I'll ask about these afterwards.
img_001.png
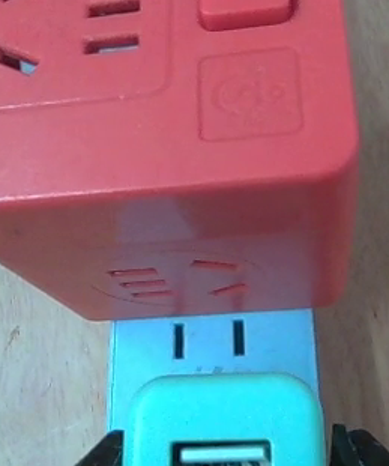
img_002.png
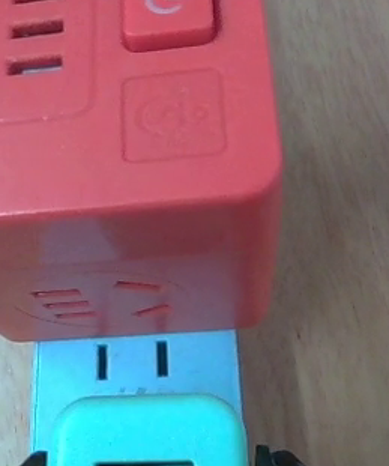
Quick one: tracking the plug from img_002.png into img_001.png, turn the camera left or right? right
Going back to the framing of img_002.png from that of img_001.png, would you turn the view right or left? right
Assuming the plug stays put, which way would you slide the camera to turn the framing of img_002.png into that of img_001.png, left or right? left
